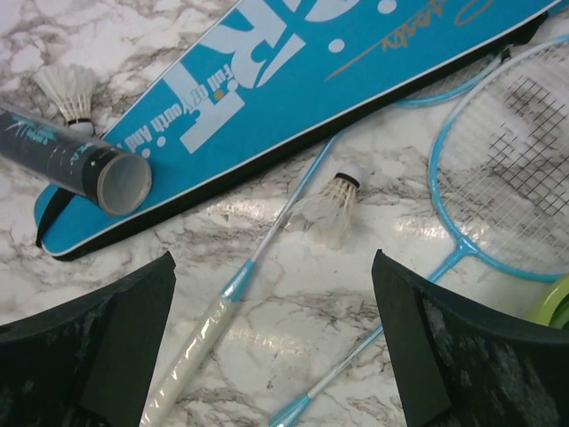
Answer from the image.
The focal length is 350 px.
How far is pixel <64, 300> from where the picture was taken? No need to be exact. 436 mm
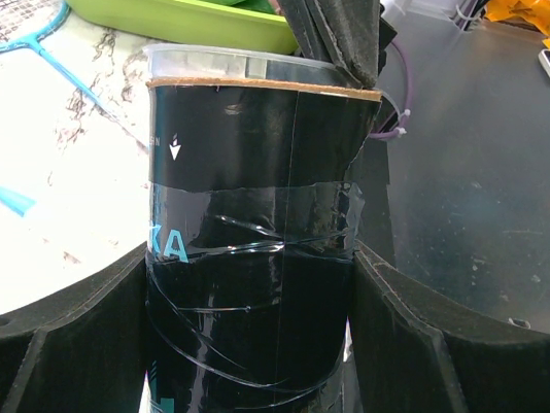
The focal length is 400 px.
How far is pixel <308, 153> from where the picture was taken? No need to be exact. 97 mm
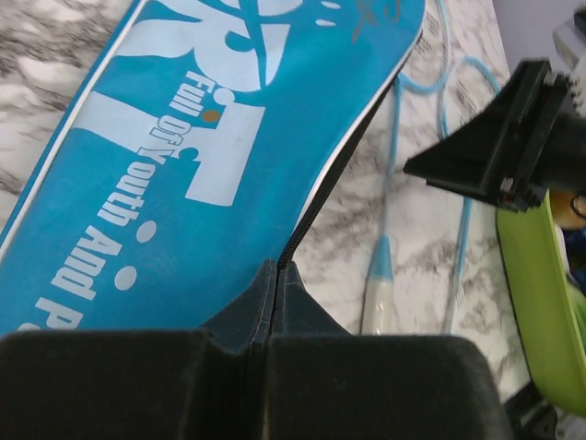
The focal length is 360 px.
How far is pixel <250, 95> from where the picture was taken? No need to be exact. 218 mm
